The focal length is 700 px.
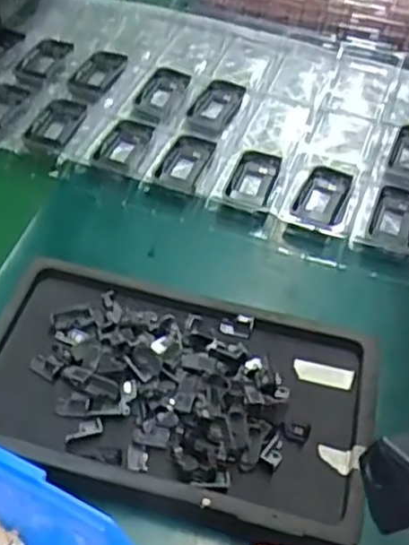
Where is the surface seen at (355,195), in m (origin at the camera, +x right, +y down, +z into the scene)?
(0.126, -0.064, 0.613)

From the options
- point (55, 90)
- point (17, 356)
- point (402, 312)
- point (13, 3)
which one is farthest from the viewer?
point (13, 3)

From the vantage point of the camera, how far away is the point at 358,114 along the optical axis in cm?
70.5

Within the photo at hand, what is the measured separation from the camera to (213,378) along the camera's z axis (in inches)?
17.47

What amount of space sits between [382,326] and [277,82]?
31.3cm

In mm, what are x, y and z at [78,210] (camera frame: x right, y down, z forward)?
(-104, -51, 579)

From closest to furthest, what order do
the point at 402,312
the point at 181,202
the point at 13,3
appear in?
the point at 402,312
the point at 181,202
the point at 13,3

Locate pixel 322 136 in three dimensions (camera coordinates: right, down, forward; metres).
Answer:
(0.107, -0.124, 0.670)

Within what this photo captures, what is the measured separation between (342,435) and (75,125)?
373mm

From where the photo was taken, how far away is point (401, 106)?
723 millimetres

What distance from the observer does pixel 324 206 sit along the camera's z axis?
60.6 centimetres

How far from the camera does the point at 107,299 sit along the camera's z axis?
0.482 meters

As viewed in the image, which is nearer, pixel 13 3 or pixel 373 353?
pixel 373 353

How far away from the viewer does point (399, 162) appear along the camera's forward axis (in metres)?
0.661

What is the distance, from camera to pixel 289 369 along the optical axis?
468mm

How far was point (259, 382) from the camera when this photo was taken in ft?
1.443

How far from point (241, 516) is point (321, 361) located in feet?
0.438

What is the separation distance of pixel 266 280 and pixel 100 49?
1.069 ft

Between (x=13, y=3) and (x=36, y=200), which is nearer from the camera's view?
(x=36, y=200)

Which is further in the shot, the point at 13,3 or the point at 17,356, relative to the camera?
the point at 13,3

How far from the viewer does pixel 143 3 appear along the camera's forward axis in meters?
0.759

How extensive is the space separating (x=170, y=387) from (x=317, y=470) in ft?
0.330

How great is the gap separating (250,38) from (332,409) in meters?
0.459
